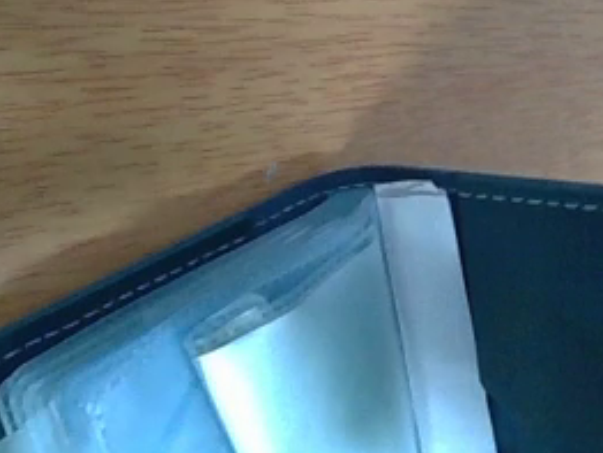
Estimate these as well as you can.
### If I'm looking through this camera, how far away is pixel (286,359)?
5.3 in.

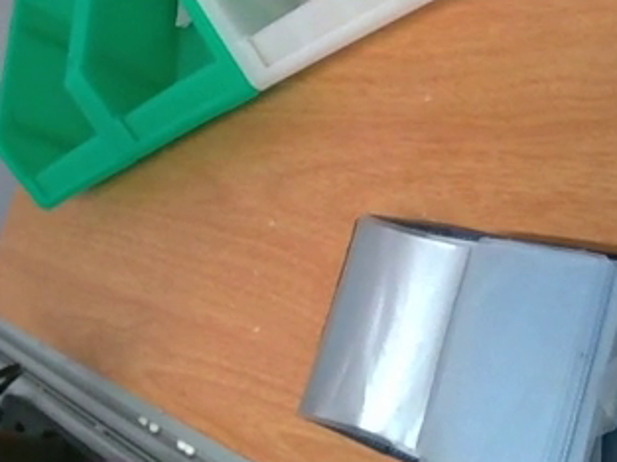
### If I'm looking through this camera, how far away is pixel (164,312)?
19.3 in.

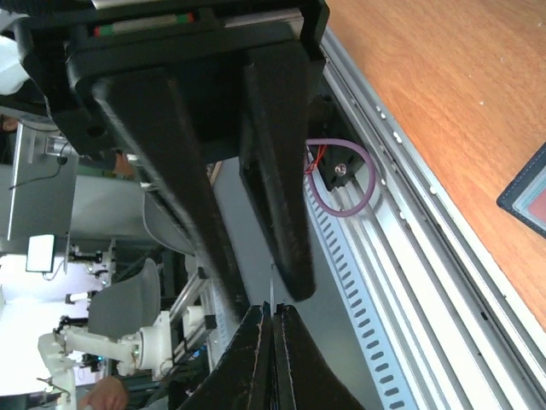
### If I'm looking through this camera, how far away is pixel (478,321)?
10.2 in.

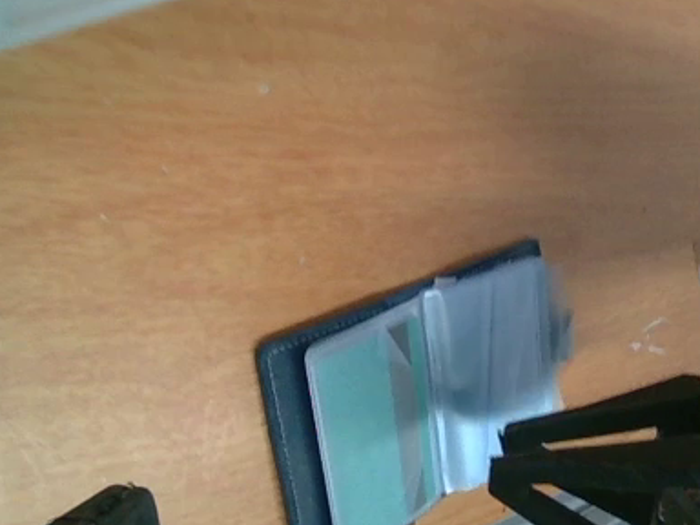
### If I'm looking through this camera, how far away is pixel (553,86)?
13.2 in.

